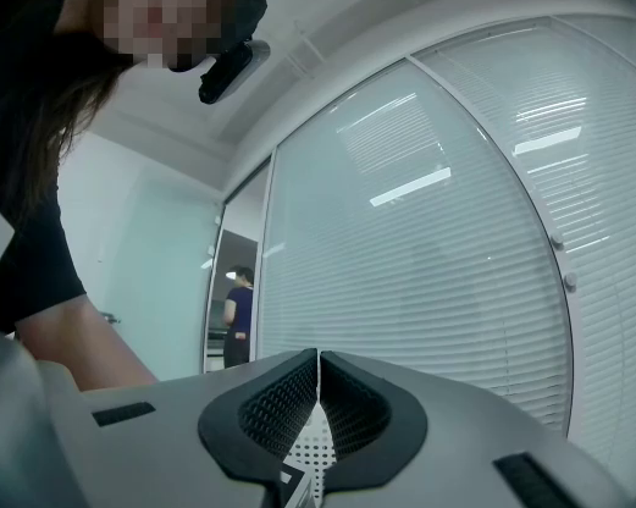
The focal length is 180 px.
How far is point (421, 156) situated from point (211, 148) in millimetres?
2134

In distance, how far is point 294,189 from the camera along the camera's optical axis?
2.831ft

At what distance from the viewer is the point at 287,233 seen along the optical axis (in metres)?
0.803

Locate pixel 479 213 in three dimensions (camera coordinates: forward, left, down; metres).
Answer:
(0.358, -0.391, -0.101)

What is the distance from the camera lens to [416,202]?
47.3 cm

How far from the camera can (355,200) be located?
61.2 cm

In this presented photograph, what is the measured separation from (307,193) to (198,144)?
176.5cm

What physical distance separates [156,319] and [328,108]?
5.818 ft

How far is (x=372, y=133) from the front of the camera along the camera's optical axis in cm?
64.3

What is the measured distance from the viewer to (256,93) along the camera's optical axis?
1441 mm

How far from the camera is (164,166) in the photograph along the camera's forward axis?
1200mm

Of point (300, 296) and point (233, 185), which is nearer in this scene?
point (300, 296)

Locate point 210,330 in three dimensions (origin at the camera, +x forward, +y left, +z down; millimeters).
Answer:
(1249, 836, 591)

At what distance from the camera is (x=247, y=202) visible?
1422mm

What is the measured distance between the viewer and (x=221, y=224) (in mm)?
1509

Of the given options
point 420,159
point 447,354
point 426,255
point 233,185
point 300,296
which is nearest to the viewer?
point 447,354

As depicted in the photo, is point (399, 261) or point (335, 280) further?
point (335, 280)

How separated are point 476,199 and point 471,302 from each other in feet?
0.828

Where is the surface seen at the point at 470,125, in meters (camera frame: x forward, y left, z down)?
(0.400, -0.467, -0.399)

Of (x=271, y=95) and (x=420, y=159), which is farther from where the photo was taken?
(x=271, y=95)

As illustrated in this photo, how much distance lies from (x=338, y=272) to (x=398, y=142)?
50.1cm

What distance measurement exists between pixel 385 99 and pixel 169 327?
1887 mm

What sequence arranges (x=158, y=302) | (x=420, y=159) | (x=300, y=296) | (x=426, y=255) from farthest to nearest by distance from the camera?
(x=158, y=302) → (x=300, y=296) → (x=420, y=159) → (x=426, y=255)
